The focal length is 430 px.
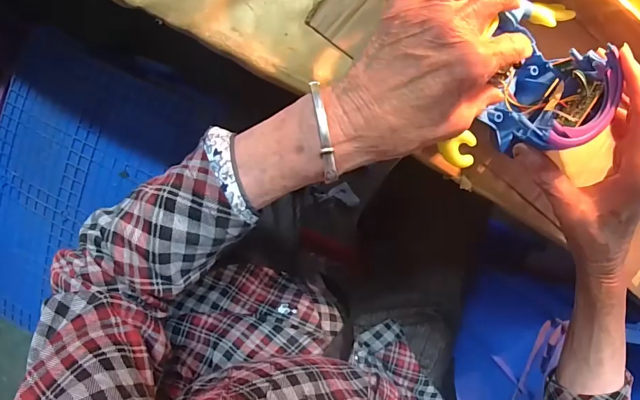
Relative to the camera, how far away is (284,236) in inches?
21.20

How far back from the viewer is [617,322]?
0.27m

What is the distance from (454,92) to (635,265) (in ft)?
1.06

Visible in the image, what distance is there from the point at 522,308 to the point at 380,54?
0.50 meters

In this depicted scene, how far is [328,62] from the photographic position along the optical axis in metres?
0.32

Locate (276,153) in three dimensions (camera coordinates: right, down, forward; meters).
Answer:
(-0.026, -0.027, 0.250)

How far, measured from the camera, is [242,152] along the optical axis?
0.26 meters

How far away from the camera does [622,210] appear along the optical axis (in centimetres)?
22.9

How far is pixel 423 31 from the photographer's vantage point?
21.7 cm

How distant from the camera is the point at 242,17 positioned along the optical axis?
0.998ft

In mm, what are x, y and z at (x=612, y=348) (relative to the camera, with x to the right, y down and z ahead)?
(230, 122, 271)

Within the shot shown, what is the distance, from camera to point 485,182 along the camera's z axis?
0.34 metres

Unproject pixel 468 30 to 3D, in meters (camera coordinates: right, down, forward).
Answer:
(0.076, -0.095, 0.213)

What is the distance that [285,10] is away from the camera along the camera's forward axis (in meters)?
0.30

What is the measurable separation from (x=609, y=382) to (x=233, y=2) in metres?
0.44
